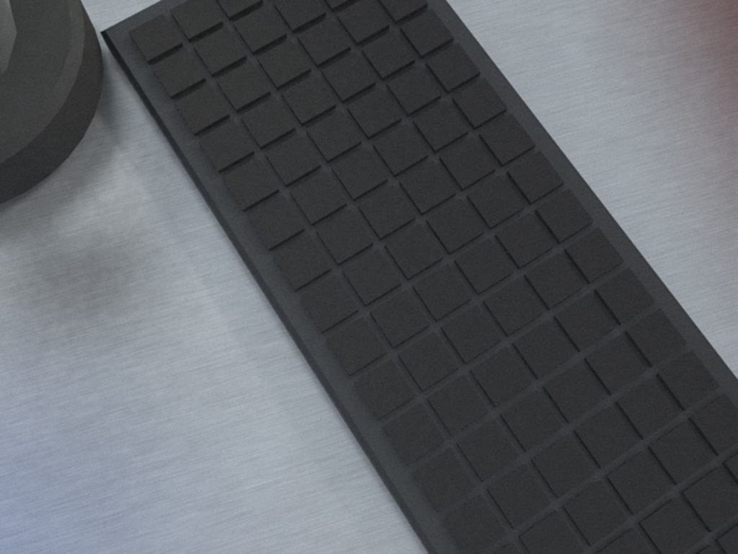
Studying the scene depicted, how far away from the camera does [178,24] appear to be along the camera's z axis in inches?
14.40

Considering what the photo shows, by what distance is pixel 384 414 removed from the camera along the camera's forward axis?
31.8 centimetres

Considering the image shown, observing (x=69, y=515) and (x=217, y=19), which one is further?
(x=217, y=19)

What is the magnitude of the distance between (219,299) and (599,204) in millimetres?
153

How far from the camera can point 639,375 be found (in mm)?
324

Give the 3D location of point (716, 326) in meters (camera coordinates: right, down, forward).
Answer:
(0.136, 0.019, 0.347)

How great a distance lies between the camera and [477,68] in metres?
0.360

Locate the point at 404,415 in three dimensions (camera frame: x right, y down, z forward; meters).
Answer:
(0.013, 0.049, 0.318)

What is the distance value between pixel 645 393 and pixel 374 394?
0.098 metres

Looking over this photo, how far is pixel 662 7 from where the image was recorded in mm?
389

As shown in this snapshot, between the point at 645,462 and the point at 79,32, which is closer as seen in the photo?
the point at 645,462

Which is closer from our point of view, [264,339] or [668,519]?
[668,519]

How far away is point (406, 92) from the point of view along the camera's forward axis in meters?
0.356

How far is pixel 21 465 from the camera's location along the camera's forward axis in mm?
327

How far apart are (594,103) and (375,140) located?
9.7 centimetres

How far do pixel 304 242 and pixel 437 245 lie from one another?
0.051m

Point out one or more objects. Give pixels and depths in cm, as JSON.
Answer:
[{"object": "keyboard", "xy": [446, 275], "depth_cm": 33.4}]

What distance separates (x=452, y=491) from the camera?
31.0cm
